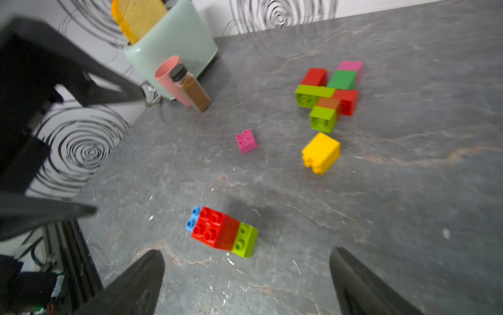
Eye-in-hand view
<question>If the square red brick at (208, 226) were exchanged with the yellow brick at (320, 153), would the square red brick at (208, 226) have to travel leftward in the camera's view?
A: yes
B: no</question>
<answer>B: no</answer>
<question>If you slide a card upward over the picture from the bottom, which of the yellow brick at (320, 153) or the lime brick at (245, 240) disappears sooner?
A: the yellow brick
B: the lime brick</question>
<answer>B: the lime brick</answer>
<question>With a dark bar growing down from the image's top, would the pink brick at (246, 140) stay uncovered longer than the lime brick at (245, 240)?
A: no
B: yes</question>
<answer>A: no</answer>
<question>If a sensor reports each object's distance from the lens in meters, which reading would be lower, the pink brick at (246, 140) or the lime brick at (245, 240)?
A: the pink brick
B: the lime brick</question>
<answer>B: the lime brick</answer>
